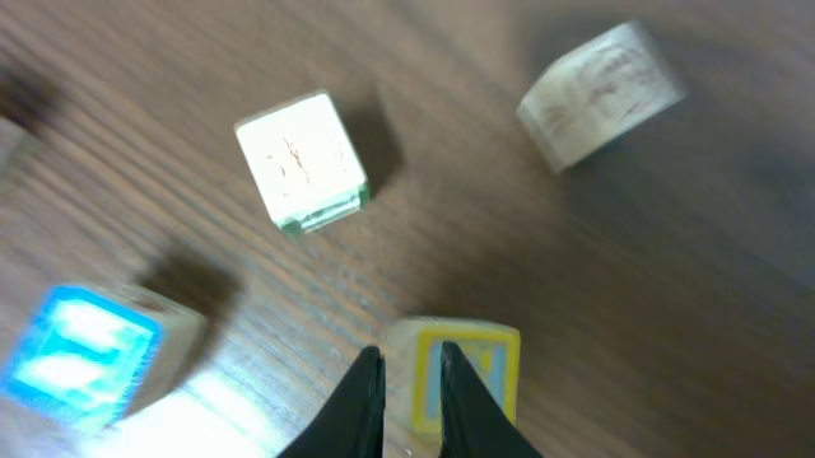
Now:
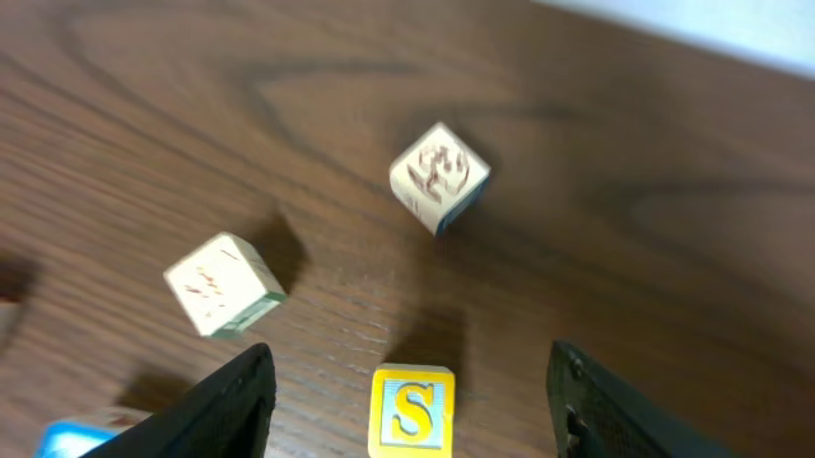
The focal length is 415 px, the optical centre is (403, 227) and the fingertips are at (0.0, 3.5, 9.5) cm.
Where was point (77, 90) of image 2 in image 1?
out of view
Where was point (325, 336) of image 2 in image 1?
[408, 259]
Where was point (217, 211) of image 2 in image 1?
[299, 75]
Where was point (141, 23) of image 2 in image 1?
out of view
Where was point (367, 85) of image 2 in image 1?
out of view
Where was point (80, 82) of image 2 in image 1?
out of view
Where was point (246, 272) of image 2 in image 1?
[343, 151]
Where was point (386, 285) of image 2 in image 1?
[491, 214]
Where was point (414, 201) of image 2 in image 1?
[562, 117]
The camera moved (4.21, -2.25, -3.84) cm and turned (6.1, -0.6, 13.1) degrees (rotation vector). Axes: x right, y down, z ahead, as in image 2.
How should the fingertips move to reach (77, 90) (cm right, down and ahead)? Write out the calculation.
Match in image 1: out of view, so can't triangulate
Estimated depth ≈ 21.4 cm
Right of the camera ≈ -17.1 cm
Down from the camera ≈ -7.1 cm
Offset = (right, down, depth) − fingertips = (-17.1, -7.1, 21.4) − (0.0, 3.5, 9.5) = (-17.1, -10.6, 11.9) cm
Between the fingers? no
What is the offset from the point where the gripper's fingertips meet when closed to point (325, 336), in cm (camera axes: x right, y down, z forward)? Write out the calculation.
Match in image 1: (408, 259)
Lens distortion: small
With the camera's turn undone = (408, 259) rotated by (-6.1, 0.6, -13.1) degrees = (425, 301)
Parallax in x = 425 − 325 = 100 px
Pixels from centre = 425 − 403 = 22 px
Depth = (focal length × move right − pixels from centre × move ahead) ÷ parallax = (415 × 4.21 − 22 × (-3.84)) ÷ 100 = (1747.15 − (-84.48)) ÷ 100 = 1831.63 ÷ 100 = 18.3 cm
Right of the camera = (x − centre x) × depth ÷ focal length = (325 − 403) × 18.3 ÷ 415 = -3.4 cm
Down from the camera = (y − centre y) × depth ÷ focal length = (336 − 227) × 18.3 ÷ 415 = 4.8 cm
Offset = (right, down, depth) − fingertips = (-3.4, 4.8, 18.3) − (0.0, 3.5, 9.5) = (-3.4, 1.3, 8.8) cm
Between the fingers? no
